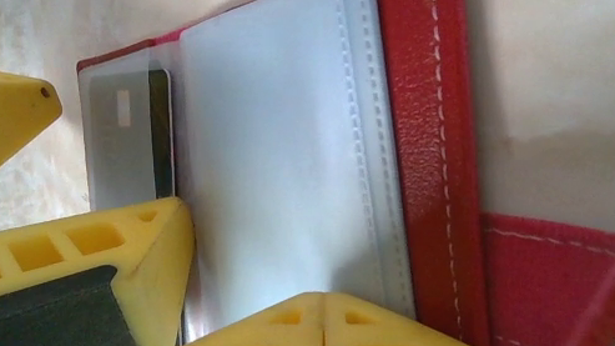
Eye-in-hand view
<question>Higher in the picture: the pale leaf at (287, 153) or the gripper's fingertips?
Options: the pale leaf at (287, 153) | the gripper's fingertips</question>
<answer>the pale leaf at (287, 153)</answer>
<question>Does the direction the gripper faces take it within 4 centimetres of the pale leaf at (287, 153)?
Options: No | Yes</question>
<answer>Yes</answer>
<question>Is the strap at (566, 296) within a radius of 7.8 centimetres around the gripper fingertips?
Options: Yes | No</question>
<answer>Yes</answer>
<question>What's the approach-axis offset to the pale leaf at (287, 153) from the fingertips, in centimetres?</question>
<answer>1.7 centimetres</answer>
